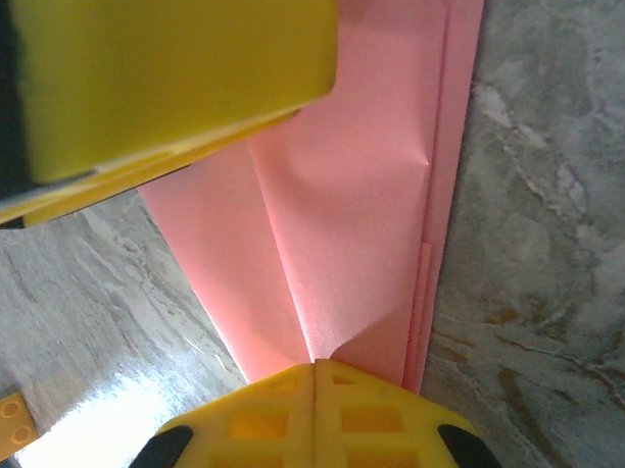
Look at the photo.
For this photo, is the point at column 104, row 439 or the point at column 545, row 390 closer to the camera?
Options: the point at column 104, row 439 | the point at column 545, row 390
the point at column 545, row 390
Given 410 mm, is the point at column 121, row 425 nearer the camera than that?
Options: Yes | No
Yes
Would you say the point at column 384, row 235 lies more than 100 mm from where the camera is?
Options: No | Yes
No
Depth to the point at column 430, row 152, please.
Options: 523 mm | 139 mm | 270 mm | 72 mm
72 mm
